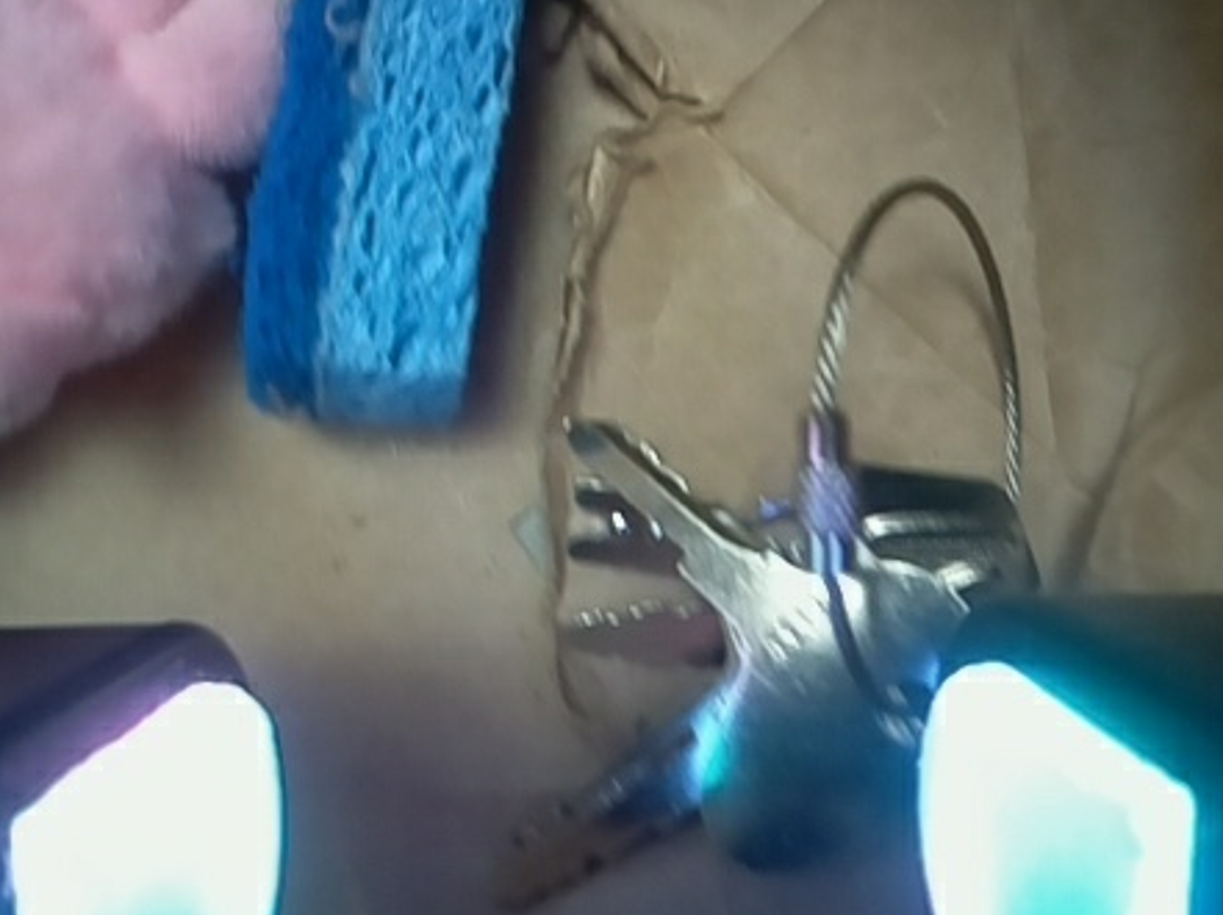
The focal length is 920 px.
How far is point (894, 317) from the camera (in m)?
0.11
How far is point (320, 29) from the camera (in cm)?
8.1
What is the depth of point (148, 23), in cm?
8.9
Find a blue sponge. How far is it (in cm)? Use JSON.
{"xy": [370, 198], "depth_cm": 8.3}
